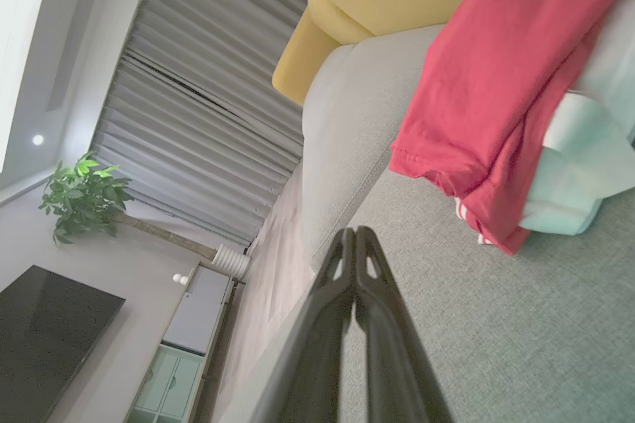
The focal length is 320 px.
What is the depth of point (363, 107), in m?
0.683
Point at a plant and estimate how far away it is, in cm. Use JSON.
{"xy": [84, 196], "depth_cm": 279.7}
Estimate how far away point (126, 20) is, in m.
3.007
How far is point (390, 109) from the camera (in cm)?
58.0
